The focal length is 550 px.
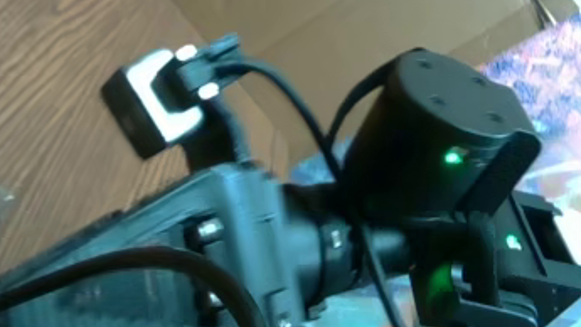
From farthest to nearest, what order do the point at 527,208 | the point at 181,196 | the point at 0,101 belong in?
the point at 0,101, the point at 527,208, the point at 181,196

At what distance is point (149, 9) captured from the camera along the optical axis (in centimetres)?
73.8

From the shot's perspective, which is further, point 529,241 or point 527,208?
point 527,208

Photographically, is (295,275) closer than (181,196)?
No

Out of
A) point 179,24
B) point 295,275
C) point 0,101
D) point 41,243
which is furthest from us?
point 179,24

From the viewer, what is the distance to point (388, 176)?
23.9cm

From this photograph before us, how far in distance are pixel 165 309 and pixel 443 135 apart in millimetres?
124

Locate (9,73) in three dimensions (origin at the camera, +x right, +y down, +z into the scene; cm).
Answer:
(-24.0, -7.7, 45.6)

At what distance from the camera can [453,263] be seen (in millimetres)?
262

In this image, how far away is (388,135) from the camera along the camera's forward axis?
0.760 feet

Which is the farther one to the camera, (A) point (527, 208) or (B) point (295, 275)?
(A) point (527, 208)

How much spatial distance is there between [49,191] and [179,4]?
18.27 inches

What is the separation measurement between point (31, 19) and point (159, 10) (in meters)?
0.267

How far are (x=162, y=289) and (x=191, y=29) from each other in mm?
704

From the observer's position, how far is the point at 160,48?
2.347 feet

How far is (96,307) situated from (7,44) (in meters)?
0.391

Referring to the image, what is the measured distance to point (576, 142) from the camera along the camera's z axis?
3.214 feet

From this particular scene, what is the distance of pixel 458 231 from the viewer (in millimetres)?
257

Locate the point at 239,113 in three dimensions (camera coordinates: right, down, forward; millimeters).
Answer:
(-78, -76, 840)

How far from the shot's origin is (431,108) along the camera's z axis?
0.218 m

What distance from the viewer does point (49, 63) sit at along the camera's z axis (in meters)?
0.507

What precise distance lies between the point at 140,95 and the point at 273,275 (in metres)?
0.095

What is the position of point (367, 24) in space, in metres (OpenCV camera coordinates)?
(0.118, -0.213, 0.846)
